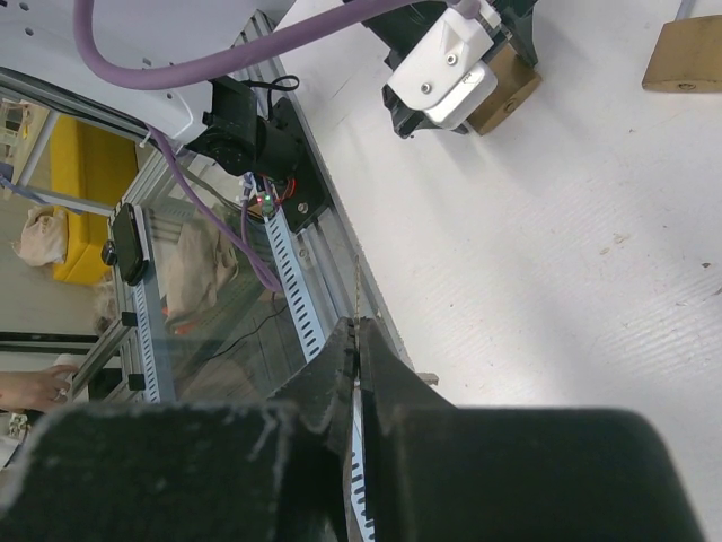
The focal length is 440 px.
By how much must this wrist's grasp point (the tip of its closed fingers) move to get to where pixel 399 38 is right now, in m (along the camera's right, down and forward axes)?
(0.027, -0.182, 0.156)

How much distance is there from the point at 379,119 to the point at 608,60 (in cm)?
22.9

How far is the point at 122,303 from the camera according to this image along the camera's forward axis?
33.80 inches

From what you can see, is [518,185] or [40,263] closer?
[518,185]

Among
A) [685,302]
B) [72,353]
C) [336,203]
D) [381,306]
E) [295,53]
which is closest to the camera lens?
[685,302]

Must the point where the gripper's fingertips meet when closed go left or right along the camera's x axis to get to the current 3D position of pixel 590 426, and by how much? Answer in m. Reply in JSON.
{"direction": "right", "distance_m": 0.019}

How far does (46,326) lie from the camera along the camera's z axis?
7.579ft

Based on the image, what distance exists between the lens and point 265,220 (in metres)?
0.602

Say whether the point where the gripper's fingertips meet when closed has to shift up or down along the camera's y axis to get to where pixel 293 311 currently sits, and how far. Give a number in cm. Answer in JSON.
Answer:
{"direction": "down", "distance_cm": 2.7}

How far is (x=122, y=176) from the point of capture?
2.691 meters

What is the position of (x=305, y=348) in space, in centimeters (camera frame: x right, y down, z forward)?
(-6.7, 8.6, 51.0)

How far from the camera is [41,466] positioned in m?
0.031

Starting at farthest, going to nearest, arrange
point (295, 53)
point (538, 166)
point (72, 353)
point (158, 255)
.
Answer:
point (72, 353) > point (158, 255) > point (295, 53) > point (538, 166)

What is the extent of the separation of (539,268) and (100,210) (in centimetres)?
245.9

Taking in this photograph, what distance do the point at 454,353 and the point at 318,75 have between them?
403 mm

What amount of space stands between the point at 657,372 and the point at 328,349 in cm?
27.6

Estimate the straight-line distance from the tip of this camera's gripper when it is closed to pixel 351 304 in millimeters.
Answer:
327

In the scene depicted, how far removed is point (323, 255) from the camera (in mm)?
517

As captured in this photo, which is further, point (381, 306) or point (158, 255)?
point (158, 255)

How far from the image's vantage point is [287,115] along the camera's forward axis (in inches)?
23.04

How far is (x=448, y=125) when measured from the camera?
0.877ft

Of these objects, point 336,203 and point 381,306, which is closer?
point 381,306

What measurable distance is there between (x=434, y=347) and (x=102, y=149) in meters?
2.971

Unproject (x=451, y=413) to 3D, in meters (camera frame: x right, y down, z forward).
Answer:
(0.007, 0.011, 0.034)

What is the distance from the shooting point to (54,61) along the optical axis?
0.349m

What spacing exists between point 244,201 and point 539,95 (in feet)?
1.340

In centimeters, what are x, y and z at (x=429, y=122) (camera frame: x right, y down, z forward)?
(5.3, -12.0, 34.6)
